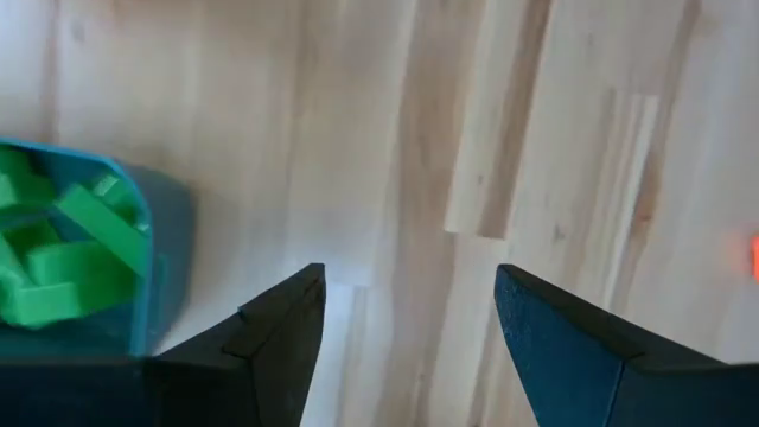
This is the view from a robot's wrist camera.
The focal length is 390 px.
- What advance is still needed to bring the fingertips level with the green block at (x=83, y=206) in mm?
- Something like 118 millimetres.
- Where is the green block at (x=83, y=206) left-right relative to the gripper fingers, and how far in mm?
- Something like 189 millimetres to the left.
